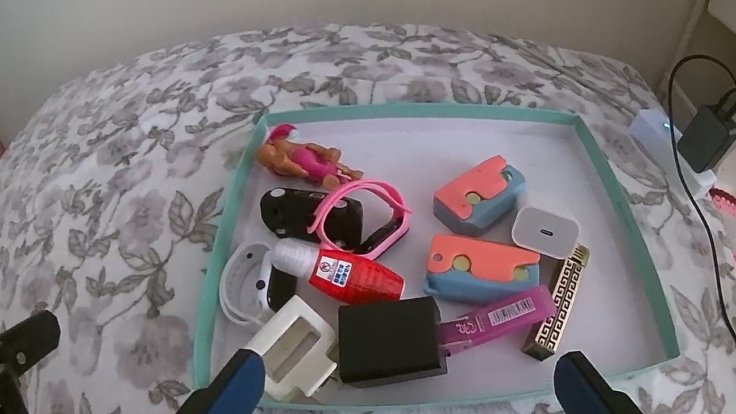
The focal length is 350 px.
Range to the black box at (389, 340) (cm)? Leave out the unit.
16.4
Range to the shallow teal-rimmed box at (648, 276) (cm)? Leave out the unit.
20.3
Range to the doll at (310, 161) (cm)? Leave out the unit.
22.9
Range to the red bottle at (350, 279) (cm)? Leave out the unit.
18.7
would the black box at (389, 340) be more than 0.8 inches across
yes
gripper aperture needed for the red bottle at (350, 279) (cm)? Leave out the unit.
2.5
